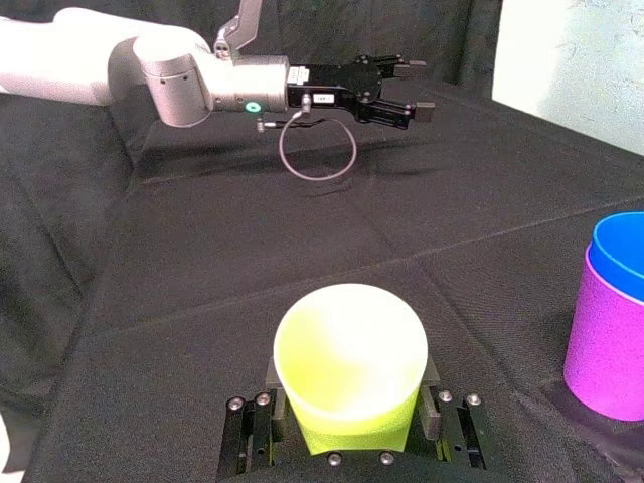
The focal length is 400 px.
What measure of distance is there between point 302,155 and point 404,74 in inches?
6.62

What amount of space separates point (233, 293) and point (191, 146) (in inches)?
14.60

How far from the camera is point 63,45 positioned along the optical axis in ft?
1.265

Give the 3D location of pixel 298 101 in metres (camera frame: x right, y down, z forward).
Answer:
(-0.029, -0.152, 0.410)

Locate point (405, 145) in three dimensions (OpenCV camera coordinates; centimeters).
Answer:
(10.9, -14.1, 54.4)

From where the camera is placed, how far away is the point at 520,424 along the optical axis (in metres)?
0.206

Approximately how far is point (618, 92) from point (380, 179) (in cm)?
61.5

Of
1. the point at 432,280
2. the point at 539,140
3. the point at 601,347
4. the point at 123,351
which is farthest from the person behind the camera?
the point at 539,140

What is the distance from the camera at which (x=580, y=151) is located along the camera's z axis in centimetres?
48.8

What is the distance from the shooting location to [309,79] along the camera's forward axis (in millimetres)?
403

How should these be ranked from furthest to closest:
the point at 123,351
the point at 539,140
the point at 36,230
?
1. the point at 36,230
2. the point at 539,140
3. the point at 123,351

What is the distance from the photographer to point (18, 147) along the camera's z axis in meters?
0.742

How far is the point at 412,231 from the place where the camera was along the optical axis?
0.366m

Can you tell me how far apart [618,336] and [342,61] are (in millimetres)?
770

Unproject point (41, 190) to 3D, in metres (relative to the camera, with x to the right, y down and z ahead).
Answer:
(-0.573, -0.115, 0.792)

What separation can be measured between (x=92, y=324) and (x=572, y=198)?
447 millimetres

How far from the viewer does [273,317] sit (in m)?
0.287

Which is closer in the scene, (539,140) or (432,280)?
(432,280)

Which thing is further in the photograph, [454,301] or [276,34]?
[276,34]

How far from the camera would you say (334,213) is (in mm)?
403

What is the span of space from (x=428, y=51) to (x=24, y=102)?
0.794 meters

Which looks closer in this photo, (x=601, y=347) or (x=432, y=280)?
(x=601, y=347)

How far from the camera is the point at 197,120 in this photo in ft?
1.418
